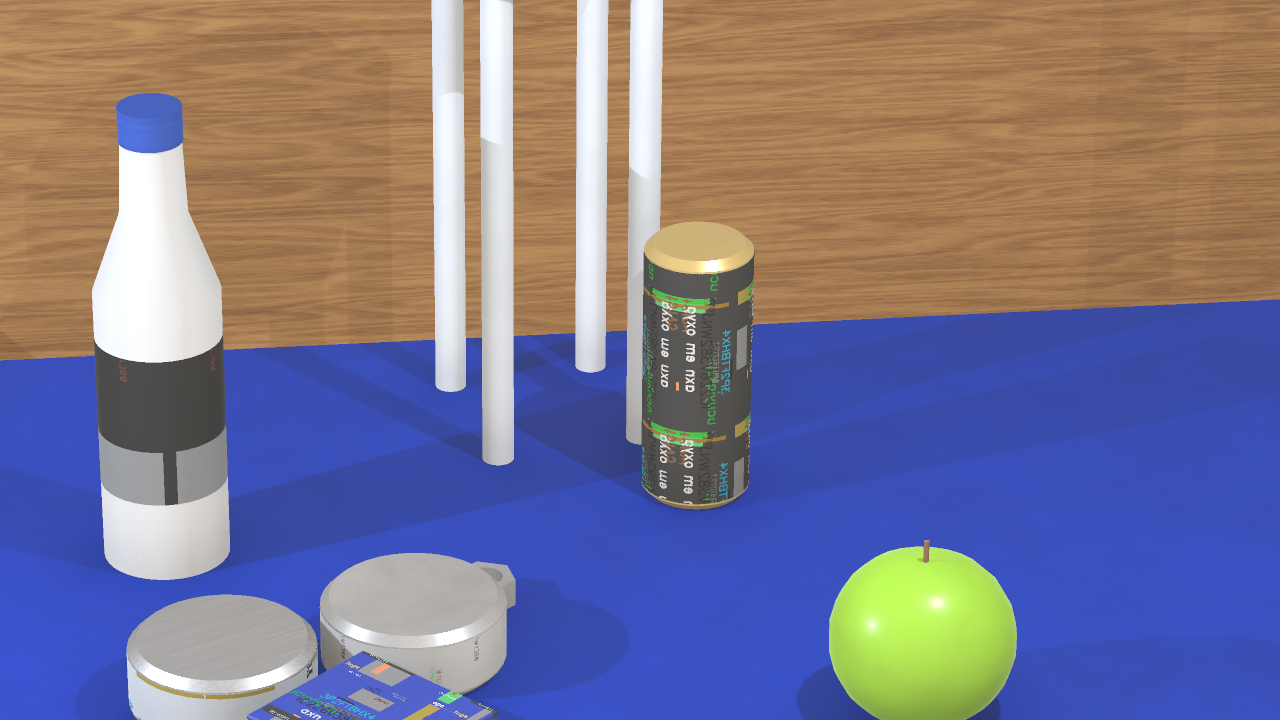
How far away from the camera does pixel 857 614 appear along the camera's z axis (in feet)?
6.568

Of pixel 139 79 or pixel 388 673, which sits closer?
pixel 388 673

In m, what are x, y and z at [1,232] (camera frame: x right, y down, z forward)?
(-0.353, -0.070, 2.505)

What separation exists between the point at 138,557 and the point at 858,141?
583 mm

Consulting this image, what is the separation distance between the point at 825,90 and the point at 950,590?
0.592m

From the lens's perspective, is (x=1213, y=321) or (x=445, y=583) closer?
(x=445, y=583)

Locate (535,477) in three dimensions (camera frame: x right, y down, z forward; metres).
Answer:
(-0.052, 0.058, 2.243)

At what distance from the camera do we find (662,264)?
85.04 inches

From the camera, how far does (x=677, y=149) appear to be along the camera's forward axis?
2.535 m

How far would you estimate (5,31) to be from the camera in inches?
96.56

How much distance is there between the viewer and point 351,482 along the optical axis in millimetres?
2236

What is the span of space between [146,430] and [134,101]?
6.12 inches

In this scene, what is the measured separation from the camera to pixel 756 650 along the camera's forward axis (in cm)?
209.3

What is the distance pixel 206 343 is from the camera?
210.5 cm

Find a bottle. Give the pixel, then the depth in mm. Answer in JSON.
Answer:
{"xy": [159, 363], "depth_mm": 2096}

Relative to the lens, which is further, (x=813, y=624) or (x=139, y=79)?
(x=139, y=79)

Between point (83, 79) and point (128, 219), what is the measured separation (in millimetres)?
404

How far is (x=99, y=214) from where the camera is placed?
250.8 centimetres
